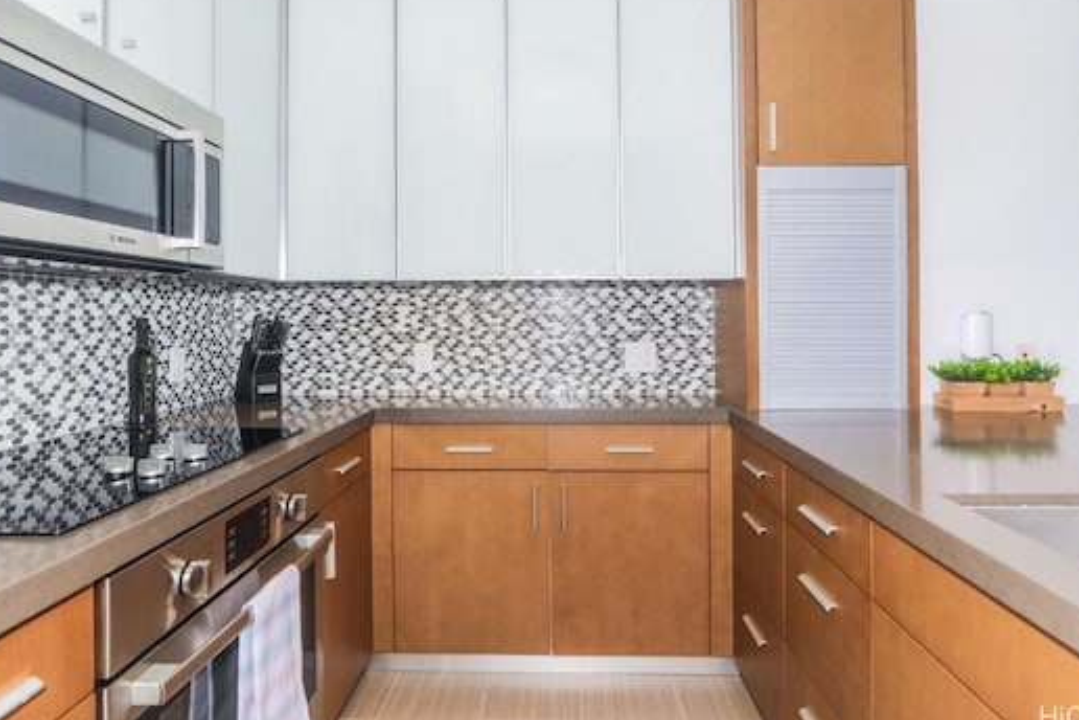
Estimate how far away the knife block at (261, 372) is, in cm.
262.1
